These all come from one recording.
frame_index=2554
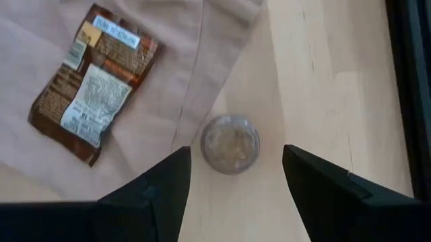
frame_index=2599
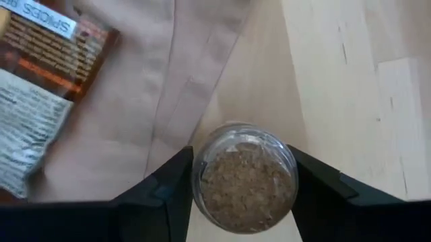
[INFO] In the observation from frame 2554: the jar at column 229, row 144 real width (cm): 3.8
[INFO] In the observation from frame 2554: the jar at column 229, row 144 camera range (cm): 13.8
